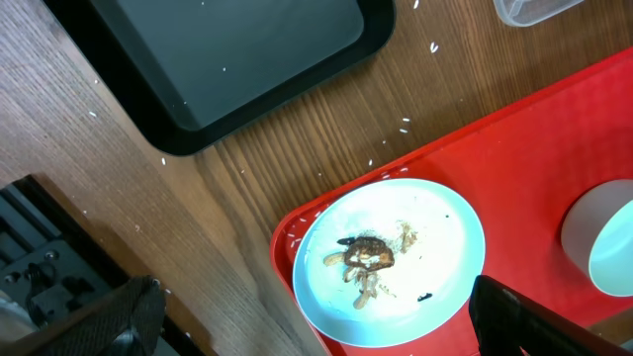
Is the light blue plate at (x=418, y=202) too wide for a parallel gripper with a 0.08 m stroke? Answer: Yes
To bring the red tray at (x=546, y=148) to the black tray at (x=181, y=128), should the robot move it toward the left or the right side of the image? Answer: Left
For the black tray at (x=181, y=128) to end up at the light blue plate at (x=418, y=202), does it shift right or left? Answer: Right
